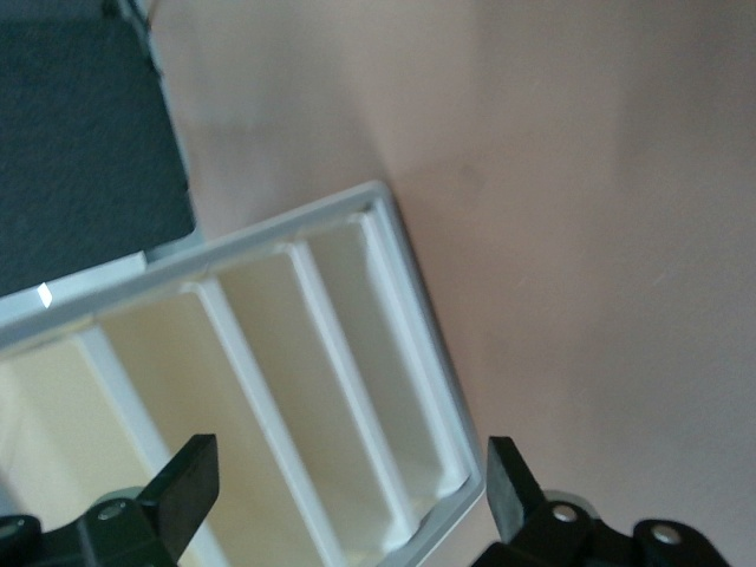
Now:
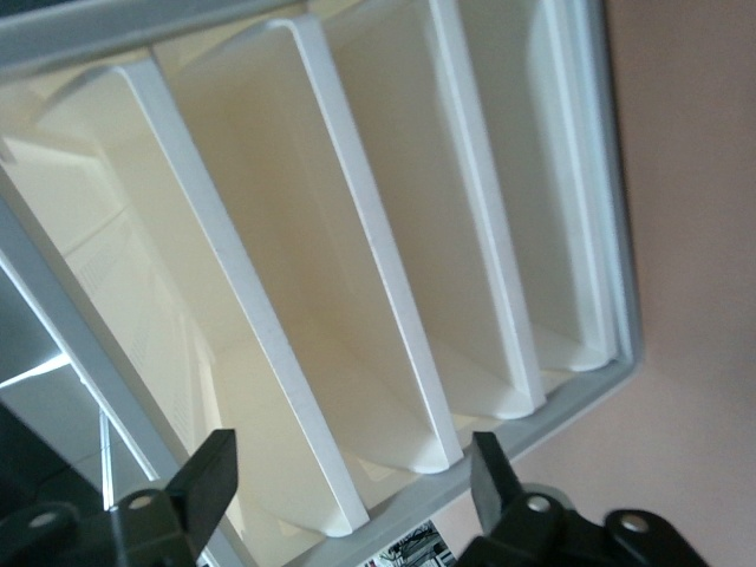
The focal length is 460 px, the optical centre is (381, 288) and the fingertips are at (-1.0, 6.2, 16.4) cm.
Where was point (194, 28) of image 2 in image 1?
[128, 302]
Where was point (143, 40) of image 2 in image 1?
[92, 316]
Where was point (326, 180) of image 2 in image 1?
[226, 379]
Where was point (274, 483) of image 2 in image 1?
out of view
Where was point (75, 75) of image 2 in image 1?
[36, 344]
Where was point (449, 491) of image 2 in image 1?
out of view
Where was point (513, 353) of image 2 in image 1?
[388, 491]
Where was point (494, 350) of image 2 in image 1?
[374, 489]
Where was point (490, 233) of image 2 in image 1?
[356, 401]
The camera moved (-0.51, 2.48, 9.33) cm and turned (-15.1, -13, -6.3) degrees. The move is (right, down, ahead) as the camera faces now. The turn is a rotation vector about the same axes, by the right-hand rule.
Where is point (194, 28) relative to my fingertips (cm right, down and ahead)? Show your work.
In image 1: (128, 302)
Lens distortion: small
With the camera's turn undone = (128, 302) rotated by (15.1, 13, 6.3) degrees = (252, 162)
Shift in y = 162 - 28 = 134 px
Pixels from centre = 162 - 288 = -126 px
Depth = (focal length * move down - pixels from centre * move ahead) / shift = (460 * 2.48 - (-126) * 9.33) / 134 = (1140.8 - (-1175.58)) / 134 = 2316.38 / 134 = 17.3 cm
Right of the camera = (x - centre x) * depth / focal length = (194 - 381) * 17.3 / 460 = -7.0 cm
Down from the camera = (y - centre y) * depth / focal length = (28 - 288) * 17.3 / 460 = -9.8 cm
Offset = (right, down, depth) - fingertips = (-7.0, -9.8, 17.3) - (-1.0, 6.2, 16.4) = (-6.0, -16.0, 0.9) cm
Between the fingers? no
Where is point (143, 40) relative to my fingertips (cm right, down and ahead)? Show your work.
In image 1: (92, 316)
Lens distortion: small
With the camera's turn undone = (92, 316) rotated by (15.1, 13, 6.3) degrees = (221, 172)
Shift in y = 172 - 40 = 132 px
Pixels from centre = 172 - 288 = -116 px
Depth = (focal length * move down - pixels from centre * move ahead) / shift = (460 * 2.48 - (-116) * 9.33) / 132 = (1140.8 - (-1082.28)) / 132 = 2223.08 / 132 = 16.8 cm
Right of the camera ≈ -8.8 cm
Down from the camera ≈ -9.2 cm
Offset = (right, down, depth) - fingertips = (-8.8, -9.2, 16.8) - (-1.0, 6.2, 16.4) = (-7.8, -15.4, 0.4) cm
Between the fingers? no
